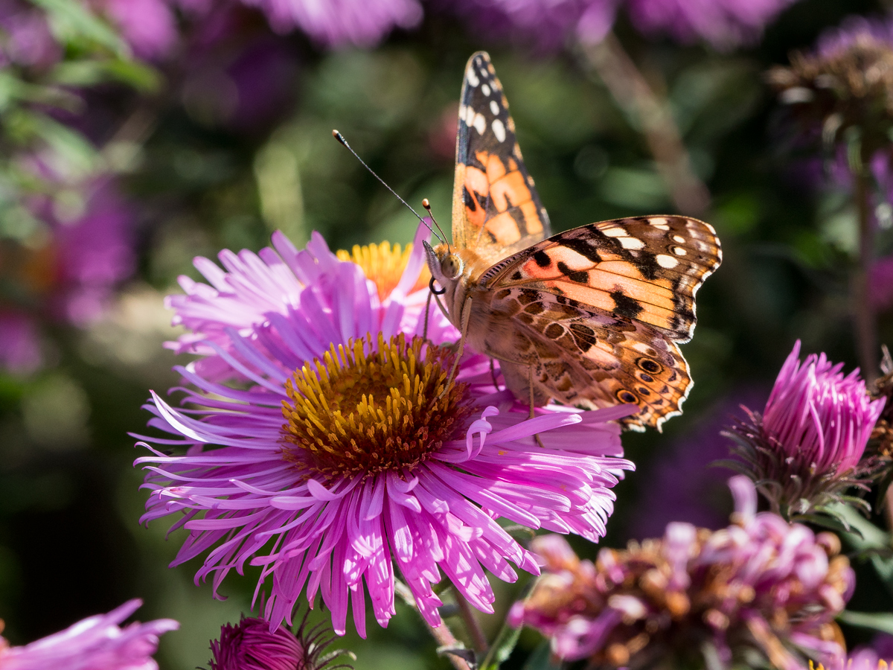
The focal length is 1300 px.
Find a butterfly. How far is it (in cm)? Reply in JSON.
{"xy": [563, 280], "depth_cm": 10.2}
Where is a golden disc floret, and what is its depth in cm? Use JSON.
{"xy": [371, 406], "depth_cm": 10.0}
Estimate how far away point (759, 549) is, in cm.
7.5
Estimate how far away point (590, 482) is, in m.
0.092
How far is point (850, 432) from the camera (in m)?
0.090
